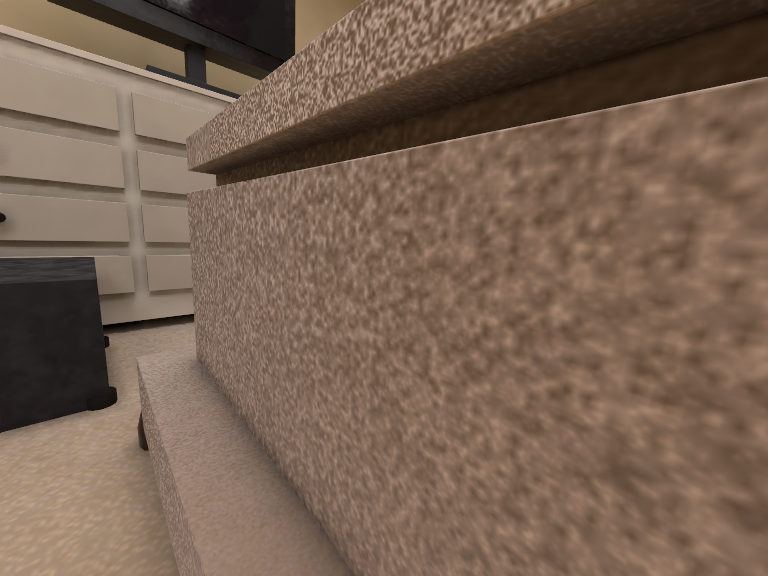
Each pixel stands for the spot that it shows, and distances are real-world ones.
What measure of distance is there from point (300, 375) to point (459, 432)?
0.194m

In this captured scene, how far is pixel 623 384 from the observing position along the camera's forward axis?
120 mm

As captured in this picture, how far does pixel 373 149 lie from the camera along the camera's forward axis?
0.930 feet

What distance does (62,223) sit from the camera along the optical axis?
1178mm

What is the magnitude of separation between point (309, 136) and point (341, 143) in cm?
3.4

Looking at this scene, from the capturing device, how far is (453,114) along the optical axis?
220 mm

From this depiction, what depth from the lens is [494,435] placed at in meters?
0.162

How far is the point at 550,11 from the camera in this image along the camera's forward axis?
0.127 m

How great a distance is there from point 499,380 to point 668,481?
68 millimetres

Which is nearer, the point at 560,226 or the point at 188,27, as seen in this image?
the point at 560,226

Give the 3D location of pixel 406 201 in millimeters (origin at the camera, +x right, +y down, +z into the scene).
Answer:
(14, -55, 193)

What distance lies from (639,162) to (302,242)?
251 millimetres

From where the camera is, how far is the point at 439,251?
178 millimetres

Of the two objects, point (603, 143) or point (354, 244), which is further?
point (354, 244)

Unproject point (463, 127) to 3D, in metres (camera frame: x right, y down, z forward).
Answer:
(0.056, -0.113, 0.215)

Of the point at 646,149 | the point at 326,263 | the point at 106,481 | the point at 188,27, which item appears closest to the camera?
the point at 646,149

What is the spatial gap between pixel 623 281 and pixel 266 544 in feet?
1.231

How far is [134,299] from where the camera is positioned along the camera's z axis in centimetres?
139.0

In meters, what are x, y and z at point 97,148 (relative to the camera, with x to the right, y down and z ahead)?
(-1.129, -0.550, 1.207)

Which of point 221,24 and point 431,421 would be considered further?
point 221,24

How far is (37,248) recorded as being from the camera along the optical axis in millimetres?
1164

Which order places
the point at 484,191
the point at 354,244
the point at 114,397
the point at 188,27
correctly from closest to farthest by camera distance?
the point at 484,191, the point at 354,244, the point at 114,397, the point at 188,27
